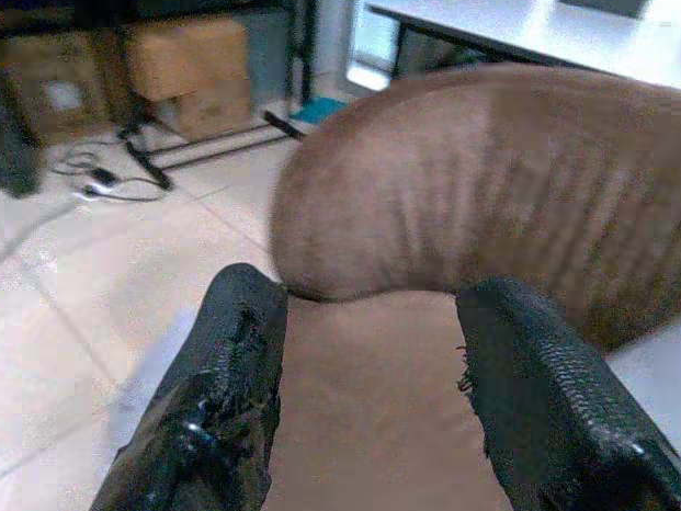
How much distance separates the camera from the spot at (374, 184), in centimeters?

roughly 65.1 centimeters

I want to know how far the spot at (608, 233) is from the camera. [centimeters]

roughly 61.8 centimeters

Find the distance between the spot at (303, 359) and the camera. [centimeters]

roughly 61.7 centimeters

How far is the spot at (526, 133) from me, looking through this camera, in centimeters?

roughly 65.4 centimeters

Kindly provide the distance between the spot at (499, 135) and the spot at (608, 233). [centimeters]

roughly 20.6 centimeters

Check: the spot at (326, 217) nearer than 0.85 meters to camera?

yes

